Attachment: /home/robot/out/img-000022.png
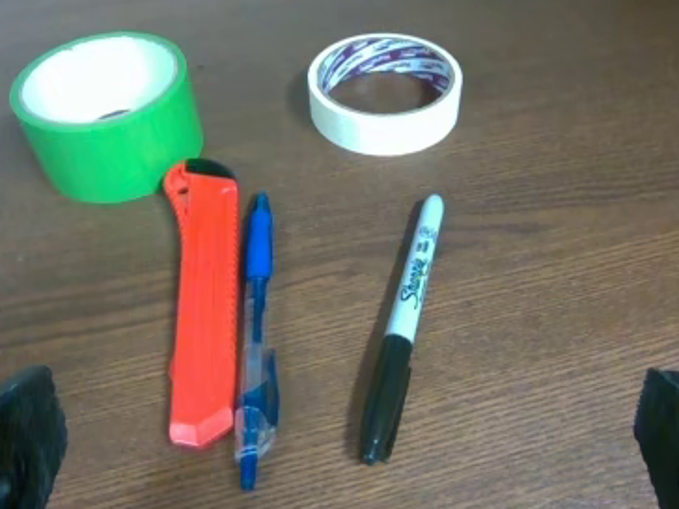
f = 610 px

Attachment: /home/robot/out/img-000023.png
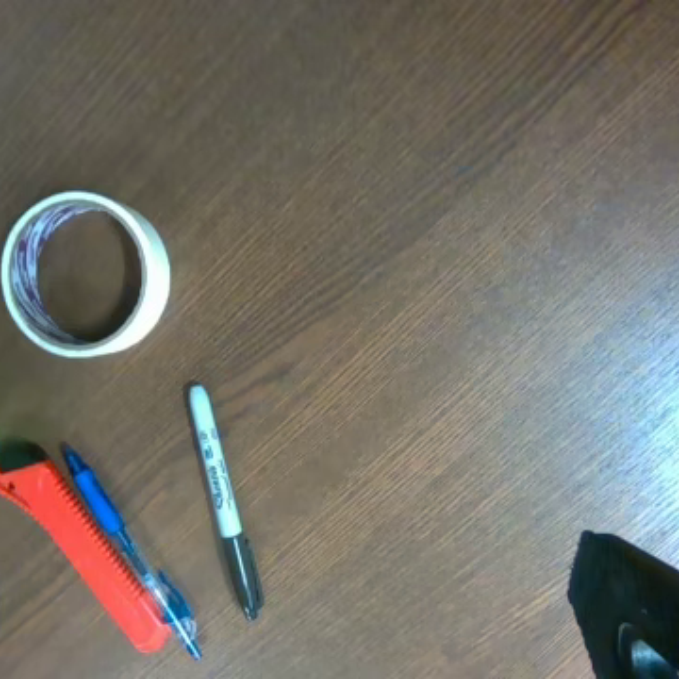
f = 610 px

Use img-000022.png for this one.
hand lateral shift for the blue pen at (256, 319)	left: 4.3 cm
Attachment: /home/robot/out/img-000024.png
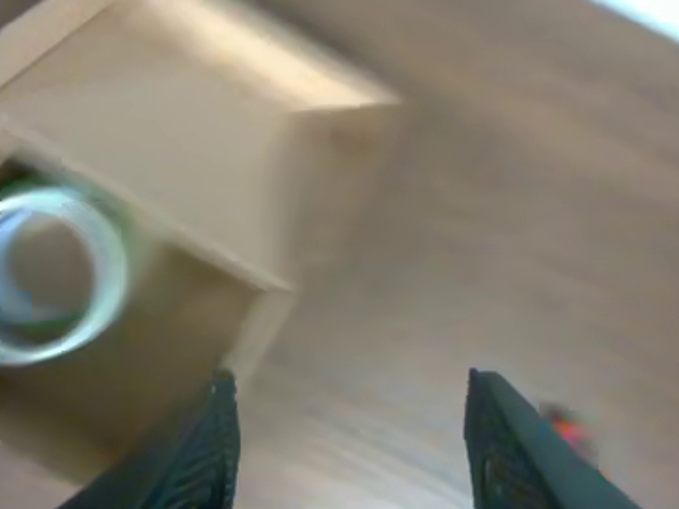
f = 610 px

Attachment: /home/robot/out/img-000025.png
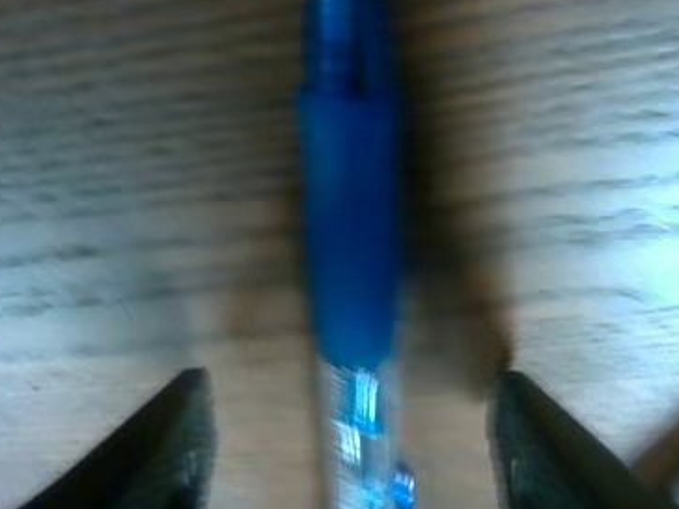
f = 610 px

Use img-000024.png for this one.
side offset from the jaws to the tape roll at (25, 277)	left: 21.4 cm
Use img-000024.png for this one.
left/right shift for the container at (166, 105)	left: 11.0 cm
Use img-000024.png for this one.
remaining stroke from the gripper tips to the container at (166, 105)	26.2 cm
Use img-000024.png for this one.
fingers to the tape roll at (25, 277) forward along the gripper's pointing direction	25.2 cm
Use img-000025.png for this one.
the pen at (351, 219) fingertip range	3.7 cm
